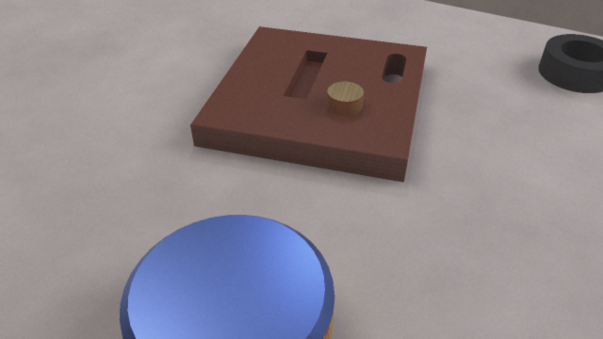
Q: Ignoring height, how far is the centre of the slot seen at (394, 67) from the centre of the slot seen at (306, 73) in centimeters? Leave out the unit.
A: 6
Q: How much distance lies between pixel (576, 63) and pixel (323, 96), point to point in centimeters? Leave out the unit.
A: 18
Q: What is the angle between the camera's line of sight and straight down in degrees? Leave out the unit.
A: 48
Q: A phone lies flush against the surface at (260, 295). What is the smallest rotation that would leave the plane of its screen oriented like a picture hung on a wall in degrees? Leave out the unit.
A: 90
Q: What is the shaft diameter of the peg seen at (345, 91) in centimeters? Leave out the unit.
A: 2
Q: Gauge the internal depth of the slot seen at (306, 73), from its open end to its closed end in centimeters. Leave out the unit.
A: 1
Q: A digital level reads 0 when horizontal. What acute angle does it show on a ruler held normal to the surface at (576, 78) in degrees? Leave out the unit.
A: 0
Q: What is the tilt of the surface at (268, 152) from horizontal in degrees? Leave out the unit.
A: 90
